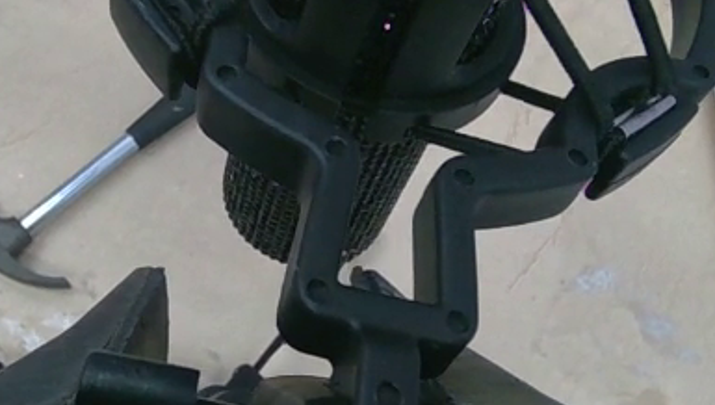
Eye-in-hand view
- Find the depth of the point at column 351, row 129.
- 0.155 m.
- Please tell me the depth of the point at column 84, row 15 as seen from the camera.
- 0.390 m.
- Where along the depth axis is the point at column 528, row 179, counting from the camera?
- 0.136 m.
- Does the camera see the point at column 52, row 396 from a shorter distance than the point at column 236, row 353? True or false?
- True.
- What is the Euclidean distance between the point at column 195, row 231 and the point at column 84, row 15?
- 0.124 m.
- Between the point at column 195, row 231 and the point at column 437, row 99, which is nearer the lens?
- The point at column 437, row 99.
